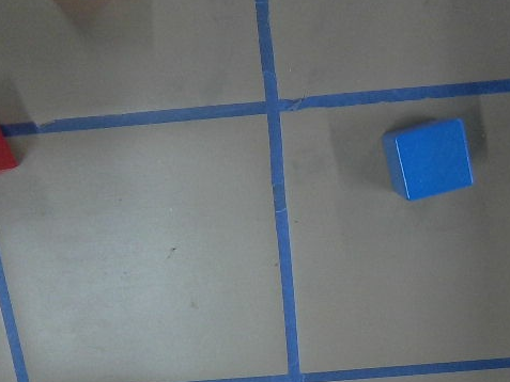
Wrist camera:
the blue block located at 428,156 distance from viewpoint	13.9 in
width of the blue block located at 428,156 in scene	2.3 in
